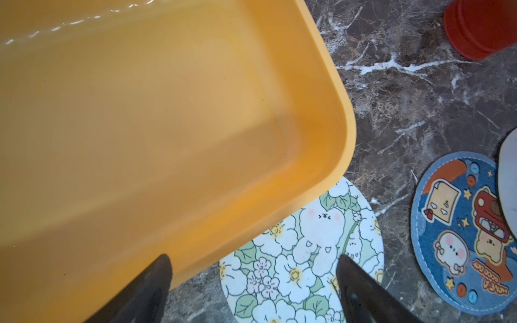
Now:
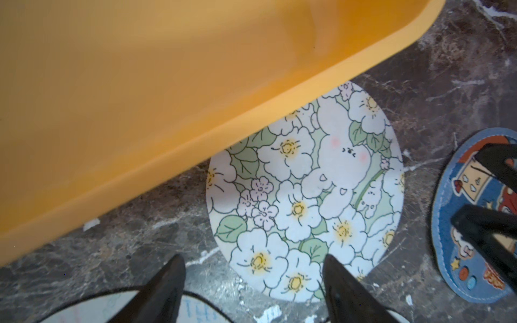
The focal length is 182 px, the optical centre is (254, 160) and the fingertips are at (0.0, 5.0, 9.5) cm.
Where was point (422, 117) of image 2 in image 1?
[379, 168]
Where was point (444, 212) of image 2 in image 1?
[423, 240]
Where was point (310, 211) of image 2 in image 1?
[305, 273]
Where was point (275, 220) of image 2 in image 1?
[278, 289]
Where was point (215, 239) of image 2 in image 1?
[235, 318]
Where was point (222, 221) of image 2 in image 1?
[237, 302]
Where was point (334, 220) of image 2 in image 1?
[326, 275]
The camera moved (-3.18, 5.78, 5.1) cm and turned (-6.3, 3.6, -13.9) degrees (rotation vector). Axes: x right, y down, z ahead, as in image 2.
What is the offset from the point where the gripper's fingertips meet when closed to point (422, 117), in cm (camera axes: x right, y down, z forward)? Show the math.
Match in image 1: (379, 168)
Lens distortion: small
Without the rotation = (379, 168) rotated by (6.3, -3.6, 13.9) degrees = (359, 175)
Parallax in x = 359 - 422 = -63 px
Pixels from centre = 359 - 254 = 105 px
Depth = (focal length · move right - pixels from centre · move ahead) / parallax = (182 · (-3.18) - 105 · 5.1) / (-63) = (-578.76 - 535.5) / (-63) = -1114.26 / (-63) = 17.7 cm
Right of the camera ≈ 16.5 cm
Down from the camera ≈ -4.0 cm
Offset = (right, down, depth) - fingertips = (16.5, -4.0, 17.7) - (0.0, 5.0, 9.5) = (16.5, -9.0, 8.2) cm
If I closed now, would that point be between the fingertips? no
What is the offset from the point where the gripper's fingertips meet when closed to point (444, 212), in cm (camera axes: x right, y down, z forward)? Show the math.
Match in image 1: (423, 240)
Lens distortion: small
Without the rotation = (423, 240) rotated by (6.3, -3.6, 13.9) degrees = (376, 247)
Parallax in x = 376 - 444 = -68 px
Pixels from centre = 376 - 254 = 122 px
Depth = (focal length · move right - pixels from centre · move ahead) / parallax = (182 · (-3.18) - 122 · 5.1) / (-68) = (-578.76 - 622.2) / (-68) = -1200.96 / (-68) = 17.7 cm
Right of the camera ≈ 18.6 cm
Down from the camera ≈ 4.7 cm
Offset = (right, down, depth) - fingertips = (18.6, 4.7, 17.7) - (0.0, 5.0, 9.5) = (18.6, -0.3, 8.2) cm
If I closed now, would that point be between the fingertips? no
